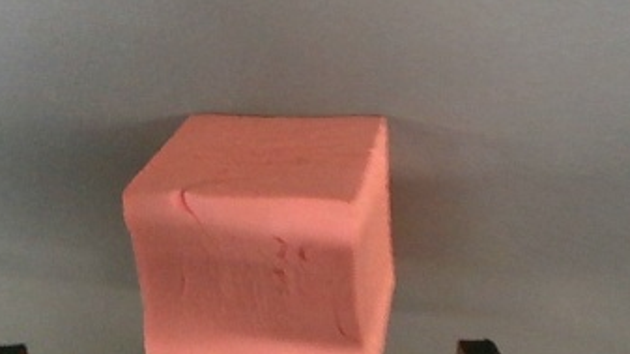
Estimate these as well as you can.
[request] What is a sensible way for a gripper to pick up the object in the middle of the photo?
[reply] Grip it gently by opposite sides
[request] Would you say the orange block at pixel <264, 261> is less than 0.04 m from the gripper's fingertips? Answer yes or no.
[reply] Yes
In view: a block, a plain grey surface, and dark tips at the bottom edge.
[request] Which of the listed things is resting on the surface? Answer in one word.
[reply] Block
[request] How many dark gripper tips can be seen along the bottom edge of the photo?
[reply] Two tips
